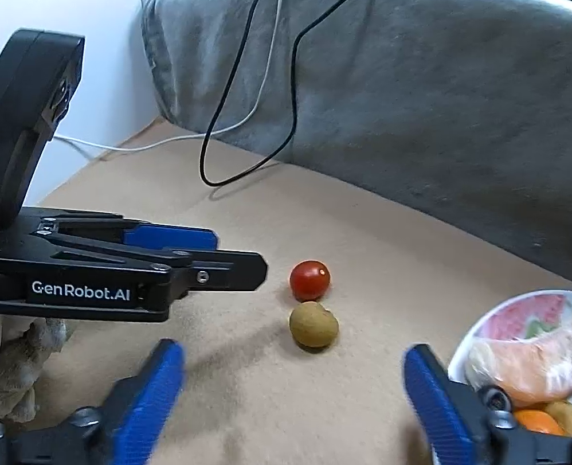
Looking at this photo, what's the depth of the spot at pixel [456, 360]?
Answer:
5.7 inches
Estimate how far from the lens the spot at pixel [549, 378] is.
Answer:
5.1 inches
What depth does the camera see the spot at pixel [334, 42] at?
Answer:
9.5 inches
Could you estimate how far the spot at pixel [152, 63] is from the camera?
Answer:
15.2 inches
How far back is the spot at pixel [173, 146] relative to the spot at pixel [535, 137], as seen by the camera?
Answer:
9.1 inches
the depth at the spot at pixel [560, 322]?
Answer:
6.2 inches
What is the distance between the spot at pixel [560, 322] and the spot at pixel [549, 378], measured point to point?
Answer:
1.9 inches
